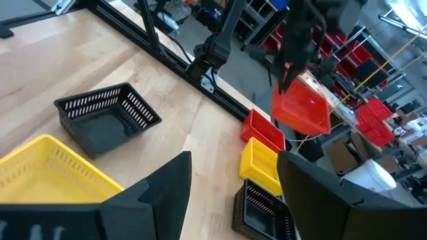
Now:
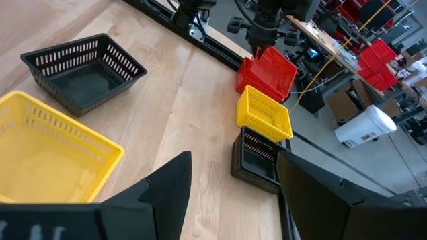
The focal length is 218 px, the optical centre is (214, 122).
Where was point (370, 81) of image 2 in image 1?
[367, 136]
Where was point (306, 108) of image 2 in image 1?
[305, 157]
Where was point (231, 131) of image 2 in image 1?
[234, 181]
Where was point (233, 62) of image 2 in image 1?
[239, 112]
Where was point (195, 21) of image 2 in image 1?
[207, 73]
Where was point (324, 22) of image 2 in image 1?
[323, 77]
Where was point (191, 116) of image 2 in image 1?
[197, 164]
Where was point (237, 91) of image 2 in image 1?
[241, 141]
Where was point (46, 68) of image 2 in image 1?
[72, 111]
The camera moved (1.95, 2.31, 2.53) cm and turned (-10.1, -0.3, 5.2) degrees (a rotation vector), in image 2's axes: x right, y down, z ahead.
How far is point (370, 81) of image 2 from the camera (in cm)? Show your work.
Same point in image 1: (367, 136)
Lens distortion: small
Without the rotation = (367, 136) rotated by (10.1, 0.3, -5.2) degrees = (369, 83)
Disparity in y = 83 - 81 = 2 px, too small to triangulate
Depth by eye ≈ 257.8 cm
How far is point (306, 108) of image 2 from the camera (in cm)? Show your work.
Same point in image 1: (305, 157)
Lens distortion: small
Without the rotation = (305, 157) rotated by (10.1, 0.3, -5.2) degrees = (307, 110)
Disparity in y = 110 - 108 = 2 px, too small to triangulate
Depth by eye ≈ 301.4 cm
